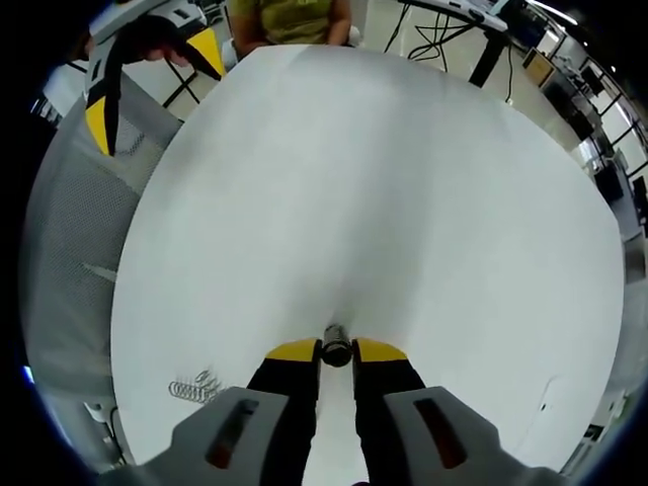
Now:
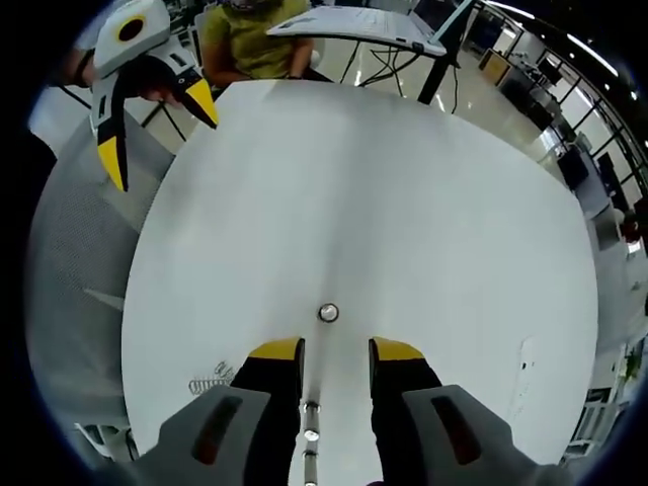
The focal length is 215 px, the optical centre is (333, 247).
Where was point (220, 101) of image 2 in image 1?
[239, 66]
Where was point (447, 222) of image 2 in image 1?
[497, 226]
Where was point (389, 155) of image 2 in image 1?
[436, 135]
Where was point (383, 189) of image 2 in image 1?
[427, 175]
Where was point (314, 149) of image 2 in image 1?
[345, 118]
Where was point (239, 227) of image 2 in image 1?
[243, 207]
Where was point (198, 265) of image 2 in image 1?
[193, 250]
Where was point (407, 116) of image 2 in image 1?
[456, 96]
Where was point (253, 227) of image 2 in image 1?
[260, 208]
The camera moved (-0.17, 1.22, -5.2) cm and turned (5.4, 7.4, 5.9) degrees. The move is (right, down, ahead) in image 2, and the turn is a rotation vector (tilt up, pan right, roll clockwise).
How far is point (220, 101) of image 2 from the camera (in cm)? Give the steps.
Match in image 1: (239, 66)
Lens distortion: too large to triangulate
Depth ≈ 29.9 cm
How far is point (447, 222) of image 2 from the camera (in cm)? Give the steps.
Match in image 1: (497, 226)
Lens distortion: too large to triangulate
Depth ≈ 25.4 cm
